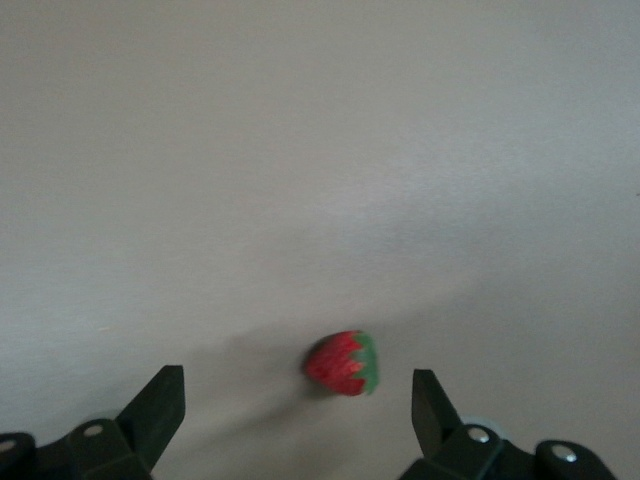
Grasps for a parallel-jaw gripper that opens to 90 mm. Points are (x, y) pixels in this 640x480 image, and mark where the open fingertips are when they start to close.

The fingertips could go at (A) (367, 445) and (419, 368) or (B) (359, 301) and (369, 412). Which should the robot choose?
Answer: B

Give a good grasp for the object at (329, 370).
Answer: [[309, 403], [370, 313]]

